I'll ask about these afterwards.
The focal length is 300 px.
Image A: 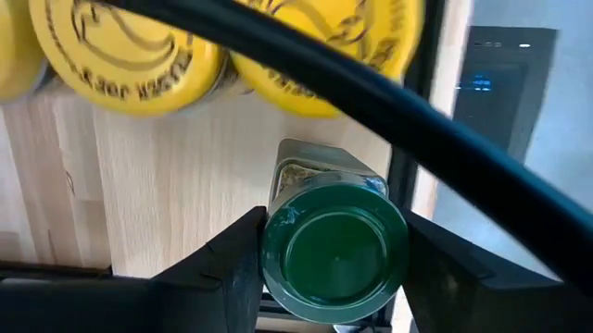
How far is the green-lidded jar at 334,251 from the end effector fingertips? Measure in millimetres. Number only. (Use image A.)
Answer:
23
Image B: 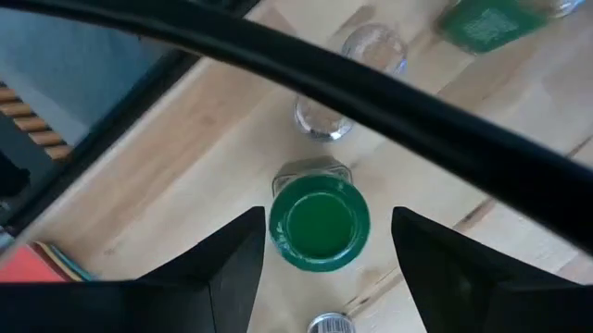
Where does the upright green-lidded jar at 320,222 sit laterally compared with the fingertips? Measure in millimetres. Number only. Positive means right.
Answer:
-3
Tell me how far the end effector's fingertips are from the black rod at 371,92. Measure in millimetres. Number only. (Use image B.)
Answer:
71
